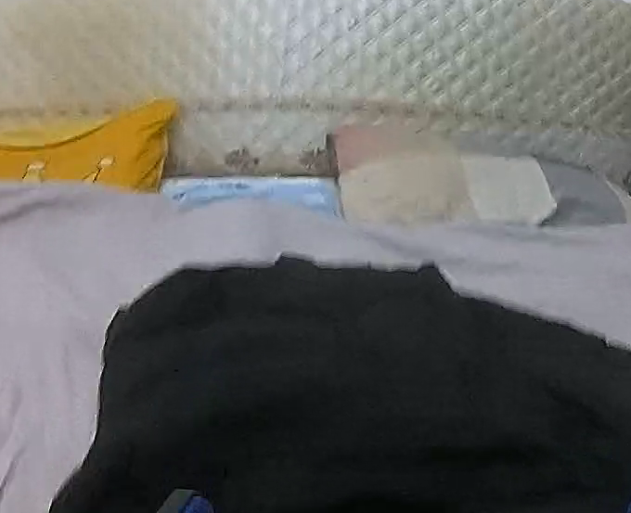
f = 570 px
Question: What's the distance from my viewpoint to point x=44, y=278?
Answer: approximately 73 cm

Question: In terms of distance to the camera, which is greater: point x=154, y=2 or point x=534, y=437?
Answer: point x=154, y=2

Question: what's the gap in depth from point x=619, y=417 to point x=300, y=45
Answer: approximately 78 cm

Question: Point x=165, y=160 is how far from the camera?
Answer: approximately 125 cm

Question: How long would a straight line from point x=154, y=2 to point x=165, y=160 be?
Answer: approximately 36 cm

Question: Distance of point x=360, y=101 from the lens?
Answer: approximately 123 cm

